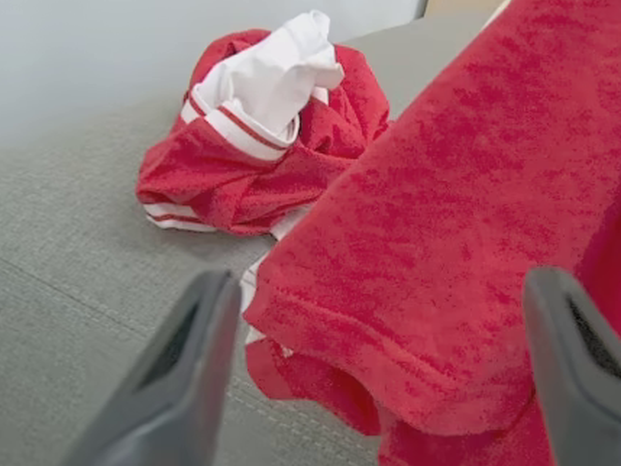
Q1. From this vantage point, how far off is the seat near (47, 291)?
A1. 16.2 in

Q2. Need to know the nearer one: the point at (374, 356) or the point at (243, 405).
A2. The point at (374, 356)

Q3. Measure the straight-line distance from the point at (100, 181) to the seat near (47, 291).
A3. 3.5 in

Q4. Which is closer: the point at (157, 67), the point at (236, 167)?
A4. The point at (236, 167)

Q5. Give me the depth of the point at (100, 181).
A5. 18.4 in

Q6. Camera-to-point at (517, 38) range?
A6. 7.8 in

